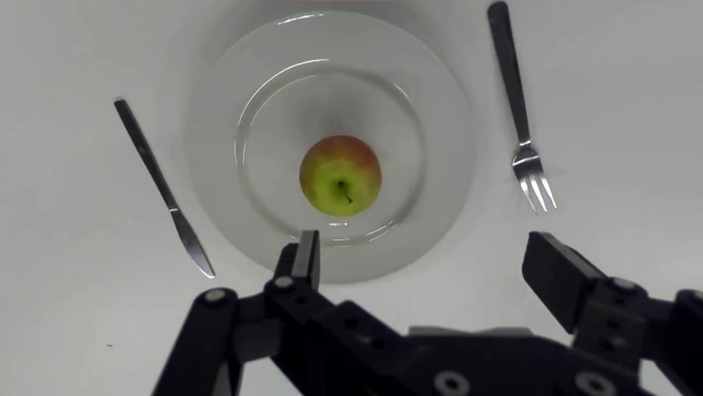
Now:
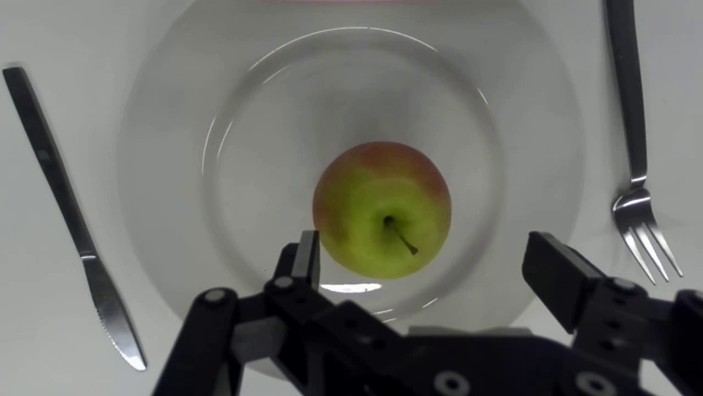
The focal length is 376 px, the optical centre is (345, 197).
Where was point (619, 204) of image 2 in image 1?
[517, 161]
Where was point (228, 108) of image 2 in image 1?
[247, 116]
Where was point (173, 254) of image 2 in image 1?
[223, 206]
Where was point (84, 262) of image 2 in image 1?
[172, 212]
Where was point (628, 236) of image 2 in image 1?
[523, 182]
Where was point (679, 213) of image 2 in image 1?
[560, 164]
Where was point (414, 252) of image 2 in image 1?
[350, 202]
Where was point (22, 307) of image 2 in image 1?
[138, 240]
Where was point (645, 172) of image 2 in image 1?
[529, 139]
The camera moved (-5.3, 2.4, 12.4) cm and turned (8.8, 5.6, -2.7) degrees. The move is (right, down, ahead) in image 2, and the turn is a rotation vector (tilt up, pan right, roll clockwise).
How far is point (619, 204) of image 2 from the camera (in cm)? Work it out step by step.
In image 1: (517, 161)
Lens distortion: small
With the camera's turn undone = (517, 161) rotated by (-8.8, -5.6, 2.7) degrees = (474, 226)
Parallax in x = 474 - 619 = -145 px
Pixels from centre = 474 - 345 = 129 px
Depth = (focal length * move right - pixels from centre * move ahead) / parallax = (376 * (-5.3) - 129 * 12.4) / (-145) = (-1992.8 - 1599.6) / (-145) = -3592.4 / (-145) = 24.8 cm
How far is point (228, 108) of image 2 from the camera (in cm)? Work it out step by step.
In image 1: (247, 116)
Lens distortion: small
With the camera's turn undone = (247, 116) rotated by (-8.8, -5.6, 2.7) degrees = (212, 168)
Parallax in y = 168 - 108 = 60 px
Pixels from centre = 168 - 197 = -29 px
Depth = (focal length * move down - pixels from centre * move ahead) / parallax = (376 * 2.4 - (-29) * 12.4) / 60 = (902.4 - (-359.6)) / 60 = 1262 / 60 = 21.0 cm
